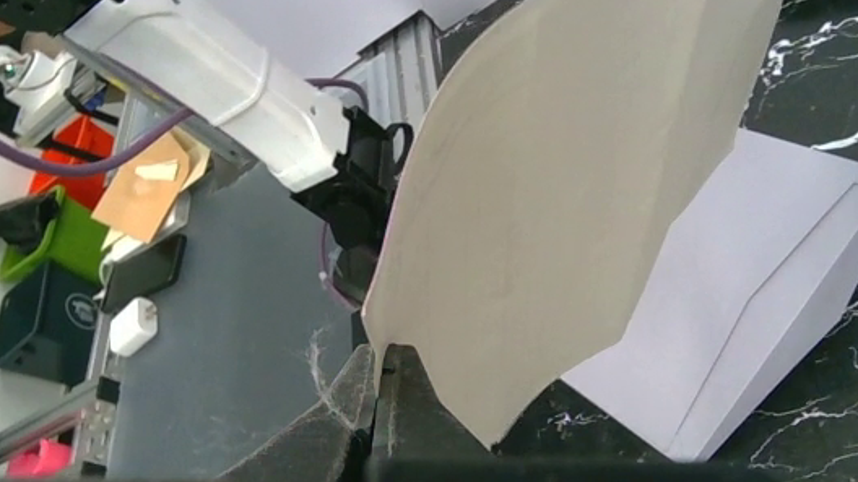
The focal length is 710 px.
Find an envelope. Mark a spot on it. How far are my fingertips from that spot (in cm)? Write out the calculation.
Where the fingertips would meet: pixel (383, 358), depth ≈ 14.9 cm
Envelope: pixel (780, 226), depth ≈ 45.2 cm
Forward = object depth - fingertip depth = 45.2 - 14.9 = 30.3 cm
Right of the fingertips ≈ 24.0 cm
Down from the fingertips ≈ -4.9 cm
Straight-line distance = √(forward² + right² + down²) = √(30.3² + 24.0² + (-4.9)²) = 39.0 cm
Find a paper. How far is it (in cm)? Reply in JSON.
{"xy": [473, 263], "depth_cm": 16.0}
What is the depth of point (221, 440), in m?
0.704
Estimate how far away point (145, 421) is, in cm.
80.2
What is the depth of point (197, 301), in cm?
84.5
